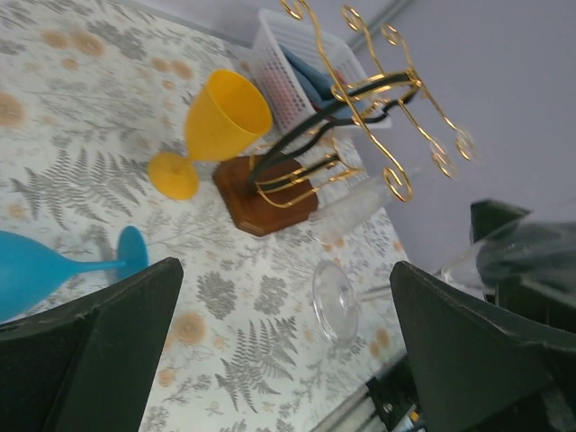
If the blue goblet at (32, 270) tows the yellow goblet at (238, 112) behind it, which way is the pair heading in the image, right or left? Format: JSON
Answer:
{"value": "left"}
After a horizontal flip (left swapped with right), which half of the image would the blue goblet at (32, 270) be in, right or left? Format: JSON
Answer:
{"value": "right"}
